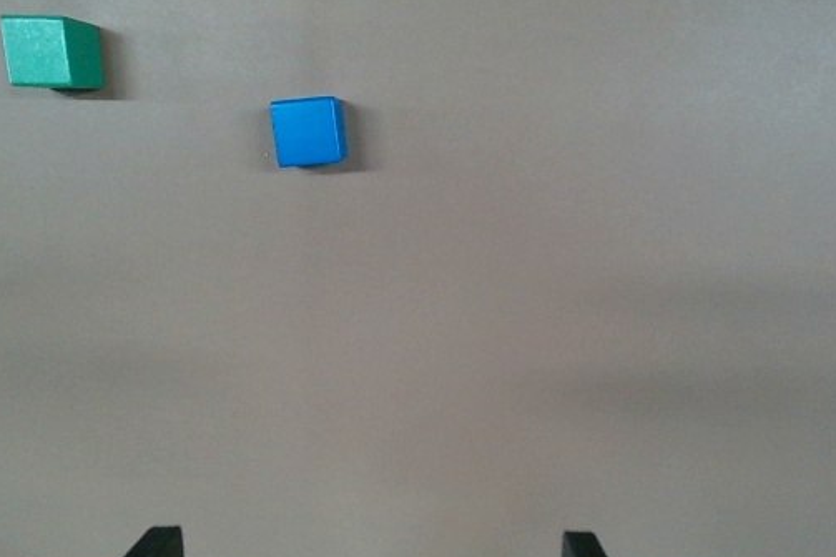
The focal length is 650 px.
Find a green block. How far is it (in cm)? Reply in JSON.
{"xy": [50, 50], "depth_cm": 47.5}
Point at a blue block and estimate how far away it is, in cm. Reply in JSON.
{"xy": [309, 125], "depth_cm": 48.6}
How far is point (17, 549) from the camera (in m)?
0.66
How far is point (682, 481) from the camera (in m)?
0.62
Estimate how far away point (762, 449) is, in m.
0.61
